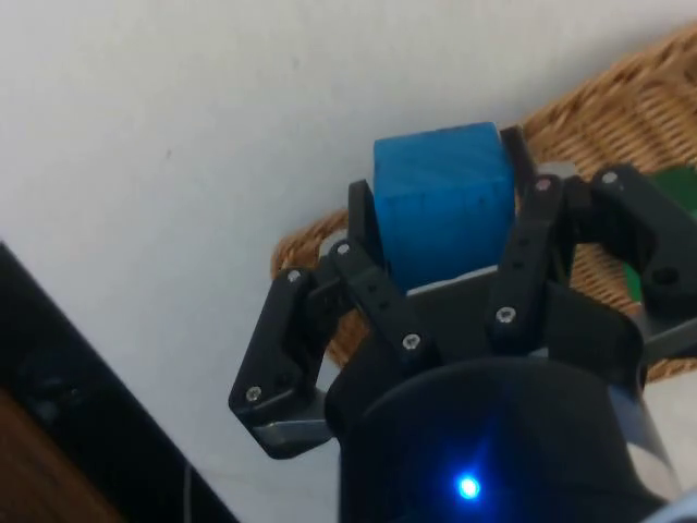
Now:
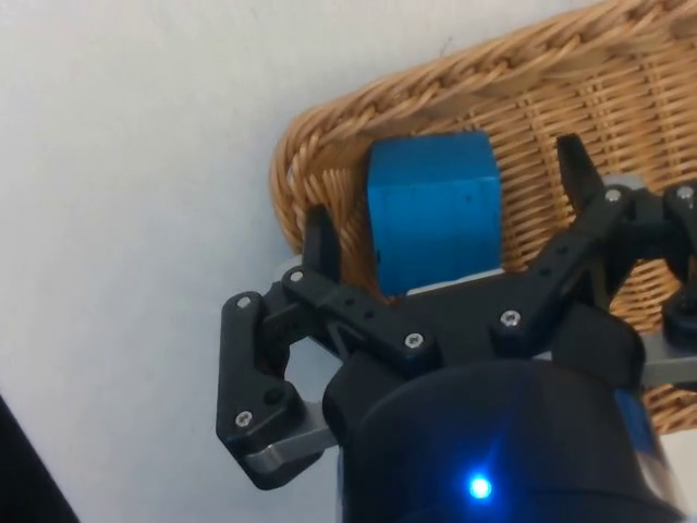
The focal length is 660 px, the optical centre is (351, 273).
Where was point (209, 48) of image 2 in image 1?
[232, 188]
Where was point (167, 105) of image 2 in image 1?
[214, 223]
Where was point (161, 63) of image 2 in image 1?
[206, 201]
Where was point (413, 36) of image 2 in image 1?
[356, 165]
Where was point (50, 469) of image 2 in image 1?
[189, 456]
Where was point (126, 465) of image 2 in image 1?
[238, 450]
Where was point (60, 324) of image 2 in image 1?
[177, 362]
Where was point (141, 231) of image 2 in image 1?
[215, 300]
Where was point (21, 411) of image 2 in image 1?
[164, 419]
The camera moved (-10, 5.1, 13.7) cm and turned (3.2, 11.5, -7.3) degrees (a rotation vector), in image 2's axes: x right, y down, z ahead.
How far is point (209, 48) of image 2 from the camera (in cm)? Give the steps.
Same point in image 1: (232, 188)
Lens distortion: small
Corrected for the turn = (232, 188) rotated by (-3.2, -11.5, 7.3) degrees = (100, 198)
Shift in y = 198 − 48 = 150 px
Pixels from centre = 198 − 273 = -75 px
Depth = (focal length × move down − pixels from centre × move ahead) / shift = (660 × 5.1 − (-75) × 13.7) / 150 = (3366 − (-1027.5)) / 150 = 4393.5 / 150 = 29.3 cm
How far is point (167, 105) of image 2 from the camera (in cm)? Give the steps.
Same point in image 1: (214, 223)
Lens distortion: small
Corrected for the turn = (214, 223) rotated by (-3.2, -11.5, 7.3) degrees = (75, 231)
Shift in y = 231 − 105 = 126 px
Pixels from centre = 231 − 273 = -42 px
Depth = (focal length × move down − pixels from centre × move ahead) / shift = (660 × 5.1 − (-42) × 13.7) / 126 = (3366 − (-575.4)) / 126 = 3941.4 / 126 = 31.3 cm
